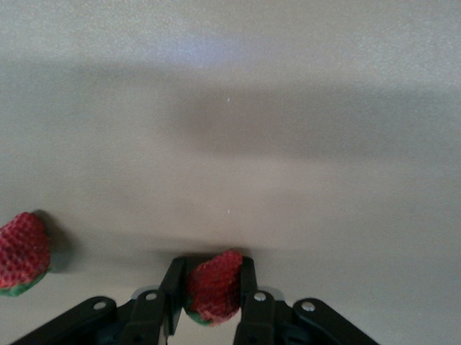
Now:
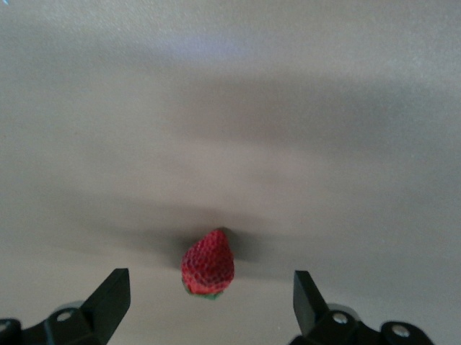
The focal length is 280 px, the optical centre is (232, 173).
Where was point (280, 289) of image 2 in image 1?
[125, 287]
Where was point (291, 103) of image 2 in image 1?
[57, 50]
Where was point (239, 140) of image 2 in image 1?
[12, 104]
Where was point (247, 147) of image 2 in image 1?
[26, 111]
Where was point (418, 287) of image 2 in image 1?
[286, 271]
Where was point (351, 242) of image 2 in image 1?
[188, 221]
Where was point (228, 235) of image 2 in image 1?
[42, 223]
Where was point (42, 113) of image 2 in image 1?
out of view
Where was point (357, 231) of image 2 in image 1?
[190, 207]
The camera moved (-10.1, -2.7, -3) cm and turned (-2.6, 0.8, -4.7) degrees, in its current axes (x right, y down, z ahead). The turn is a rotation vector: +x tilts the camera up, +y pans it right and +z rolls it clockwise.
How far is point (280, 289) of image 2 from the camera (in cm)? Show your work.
Match in image 1: (125, 287)
Lens distortion: small
Without the rotation = (125, 287) rotated by (2.6, -0.8, 4.7) degrees = (114, 264)
Shift in x = 114 - 280 = -166 px
Pixels from centre = 114 - 232 = -118 px
Depth = (focal length · move right - pixels from centre · move ahead) / shift = (280 · (-10.1) - (-118) · (-3)) / (-166) = (-2828 - 354) / (-166) = -3182 / (-166) = 19.2 cm
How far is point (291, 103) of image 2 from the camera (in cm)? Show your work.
Match in image 1: (57, 50)
Lens distortion: small
Without the rotation = (57, 50) rotated by (2.6, -0.8, 4.7) degrees = (59, 19)
Shift in x = 59 - 291 = -232 px
Pixels from centre = 59 - 232 = -173 px
Depth = (focal length · move right - pixels from centre · move ahead) / shift = (280 · (-10.1) - (-173) · (-3)) / (-232) = (-2828 - 519) / (-232) = -3347 / (-232) = 14.4 cm
